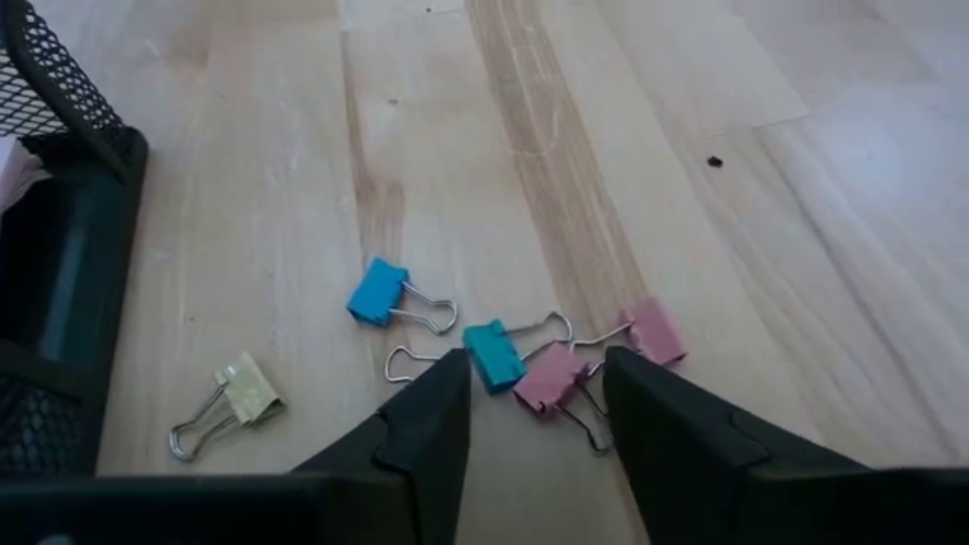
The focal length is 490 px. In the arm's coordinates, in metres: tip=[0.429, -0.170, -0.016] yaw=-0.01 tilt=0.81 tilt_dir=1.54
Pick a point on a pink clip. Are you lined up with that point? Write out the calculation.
Pink clip: at (547, 377)
Spot straight below the gripper: (533, 363)
Error right in the image ≈ 0.002 m
Error up in the image ≈ -0.006 m
Image right, in the arm's axes = (cos(yaw), sin(yaw)) = (cos(-0.01), sin(-0.01)) = (1.000, -0.010)
Image up, in the arm's axes = (-sin(yaw), cos(yaw)) = (0.010, 1.000)
Move = error right × image right + error up × image up = 0.002 × (1.000, -0.010) + (-0.006) × (0.010, 1.000) = (0.002, -0.006) m
New position = tip + move = (0.429, -0.170) + (0.002, -0.006) = (0.431, -0.176) m
Distance to move = √(0.002² + (-0.006)²) = 0.006 m
Lined up (within 0.02 m)? 0.006 < 0.02, so yes
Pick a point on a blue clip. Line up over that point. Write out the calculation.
Blue clip: at (379, 291)
Spot straight below the gripper: (533, 363)
Error right in the image ≈ -0.033 m
Error up in the image ≈ 0.014 m
Image right, in the arm's axes = (cos(yaw), sin(yaw)) = (cos(-0.01), sin(-0.01)) = (1.000, -0.010)
Image up, in the arm's axes = (-sin(yaw), cos(yaw)) = (0.010, 1.000)
Move = error right × image right + error up × image up = -0.033 × (1.000, -0.010) + 0.014 × (0.010, 1.000) = (-0.033, 0.014) m
New position = tip + move = (0.429, -0.170) + (-0.033, 0.014) = (0.396, -0.156) m
Distance to move = √((-0.033)² + 0.014²) = 0.036 m
Lined up to begin with (within 0.02 m)? 0.036 ≥ 0.02, so no
